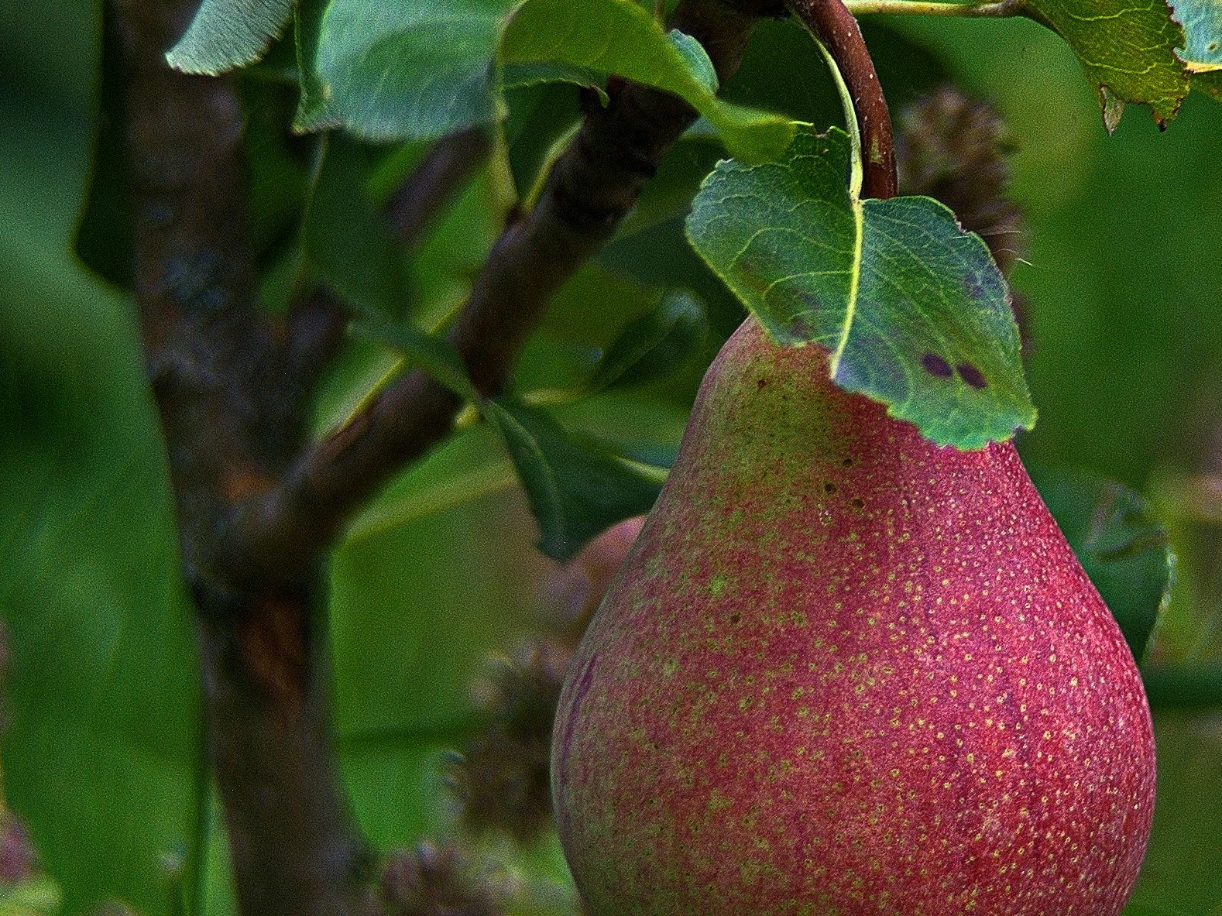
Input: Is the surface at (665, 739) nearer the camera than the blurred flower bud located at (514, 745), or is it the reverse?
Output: surface at (665, 739)
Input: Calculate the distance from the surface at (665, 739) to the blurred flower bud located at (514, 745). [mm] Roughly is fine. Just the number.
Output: 143
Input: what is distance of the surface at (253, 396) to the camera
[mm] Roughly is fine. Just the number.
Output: 374
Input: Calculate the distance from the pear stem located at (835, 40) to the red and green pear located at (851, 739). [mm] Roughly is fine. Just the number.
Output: 74
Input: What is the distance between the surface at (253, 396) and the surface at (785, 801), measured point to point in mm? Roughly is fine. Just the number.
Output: 134
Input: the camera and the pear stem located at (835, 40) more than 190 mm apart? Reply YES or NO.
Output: YES
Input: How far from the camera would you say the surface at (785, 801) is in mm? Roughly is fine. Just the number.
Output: 279
